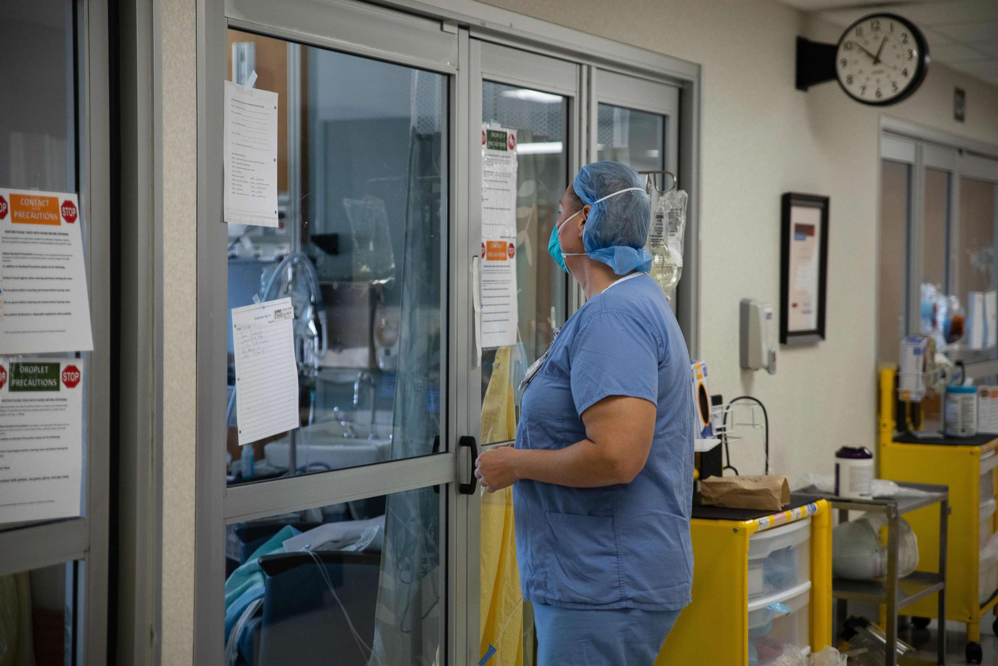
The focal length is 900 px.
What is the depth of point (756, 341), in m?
3.424
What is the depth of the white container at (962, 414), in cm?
414.5
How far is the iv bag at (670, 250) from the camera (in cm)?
264.1
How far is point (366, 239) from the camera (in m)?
2.340
